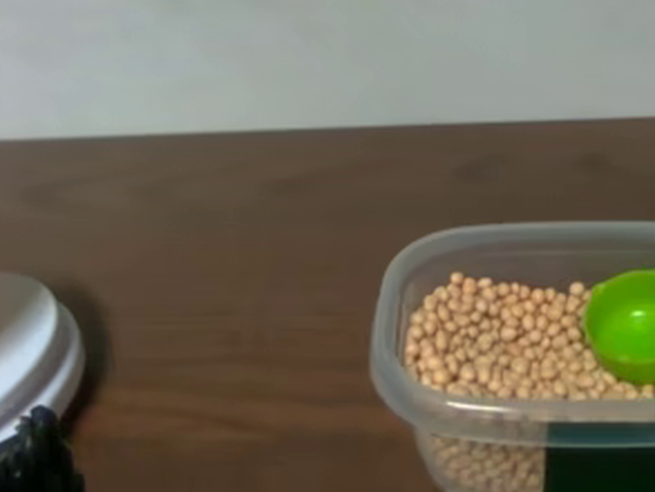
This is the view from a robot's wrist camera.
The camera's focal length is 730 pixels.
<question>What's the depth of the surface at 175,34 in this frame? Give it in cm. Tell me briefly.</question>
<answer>60.8 cm or so.</answer>
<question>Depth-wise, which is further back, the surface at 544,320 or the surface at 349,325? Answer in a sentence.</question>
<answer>The surface at 349,325 is further.</answer>
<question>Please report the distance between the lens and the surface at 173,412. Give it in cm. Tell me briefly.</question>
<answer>Estimated at 35.9 cm.</answer>
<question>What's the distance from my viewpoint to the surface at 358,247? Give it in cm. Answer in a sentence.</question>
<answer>It's 45.7 cm away.</answer>
